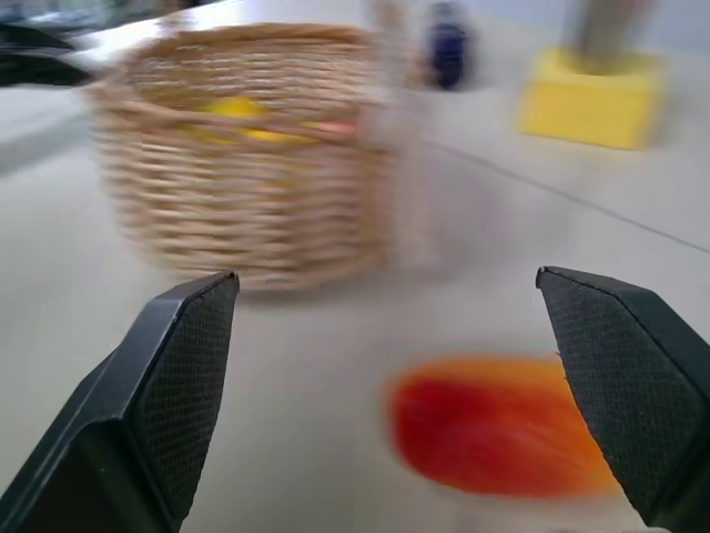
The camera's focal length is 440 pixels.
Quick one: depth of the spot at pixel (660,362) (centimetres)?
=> 6.3 centimetres
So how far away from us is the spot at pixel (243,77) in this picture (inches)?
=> 13.3 inches
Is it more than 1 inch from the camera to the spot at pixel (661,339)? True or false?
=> true
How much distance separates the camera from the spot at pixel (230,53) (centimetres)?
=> 32.4 centimetres
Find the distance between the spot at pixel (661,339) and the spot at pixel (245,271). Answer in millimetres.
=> 187 millimetres
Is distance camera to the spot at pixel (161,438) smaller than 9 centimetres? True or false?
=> true
